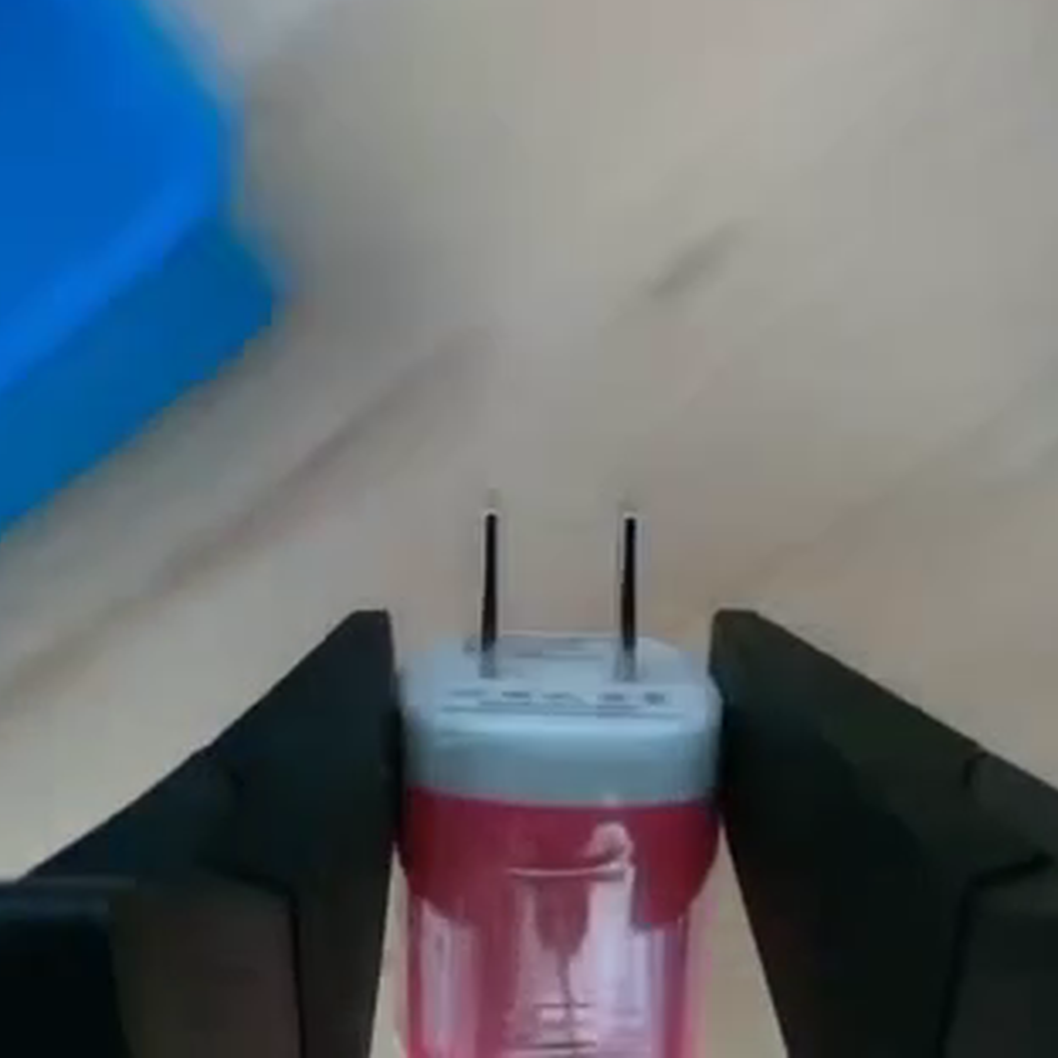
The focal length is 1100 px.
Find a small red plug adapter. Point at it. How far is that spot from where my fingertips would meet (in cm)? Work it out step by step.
Where the fingertips would meet: at (544, 651), depth ≈ 11.0 cm
Small red plug adapter: at (561, 852), depth ≈ 8.8 cm
Ahead = object depth − fingertip depth = 8.8 − 11.0 = -2.2 cm
Right of the fingertips ≈ -0.1 cm
Down from the fingertips ≈ 1.2 cm
Distance = √(ahead² + right² + down²) = √((-2.2)² + (-0.1)² + 1.2²) = 2.5 cm
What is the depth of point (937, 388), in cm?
13.0
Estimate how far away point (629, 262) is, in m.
0.14
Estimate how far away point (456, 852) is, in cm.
9.0
